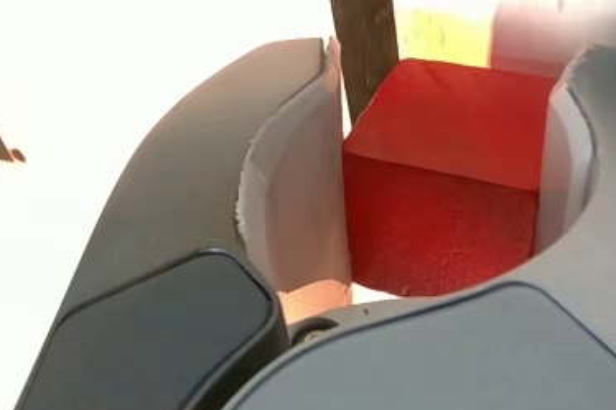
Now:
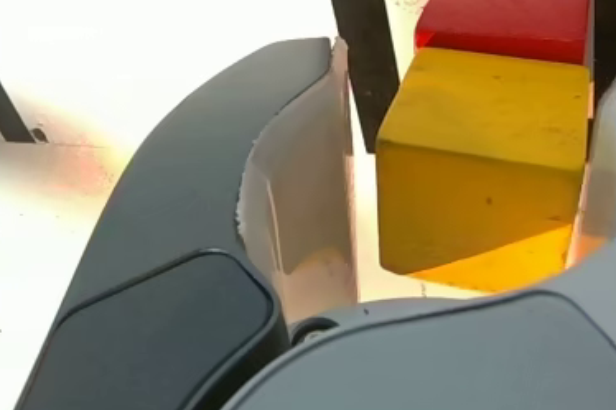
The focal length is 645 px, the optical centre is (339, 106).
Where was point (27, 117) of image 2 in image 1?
[6, 136]
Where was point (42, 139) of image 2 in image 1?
[20, 159]
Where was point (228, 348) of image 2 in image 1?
on the gripper
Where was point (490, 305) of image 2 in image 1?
on the gripper
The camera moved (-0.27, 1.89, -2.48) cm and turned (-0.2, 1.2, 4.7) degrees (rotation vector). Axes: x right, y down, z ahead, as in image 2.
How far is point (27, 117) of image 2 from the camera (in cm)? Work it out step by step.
In image 1: (6, 136)
Lens distortion: small
Without the rotation = (6, 136) rotated by (0.2, -1.2, -4.7) degrees = (-8, 162)
Disparity in y = 162 − 117 = 45 px
Pixels from centre = 162 − 106 = 56 px
Depth = (focal length × move down − pixels from centre × move ahead) ÷ disparity = (645 × 1.89 − 56 × (-2.48)) ÷ 45 = (1219.05 − (-138.88)) ÷ 45 = 1357.93 ÷ 45 = 30.2 cm
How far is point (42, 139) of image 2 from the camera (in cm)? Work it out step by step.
In image 1: (20, 159)
Lens distortion: small
Without the rotation = (20, 159) rotated by (0.2, -1.2, -4.7) degrees = (9, 184)
Disparity in y = 184 − 139 = 45 px
Pixels from centre = 184 − 106 = 78 px
Depth = (focal length × move down − pixels from centre × move ahead) ÷ disparity = (645 × 1.89 − 78 × (-2.48)) ÷ 45 = (1219.05 − (-193.44)) ÷ 45 = 1412.49 ÷ 45 = 31.4 cm
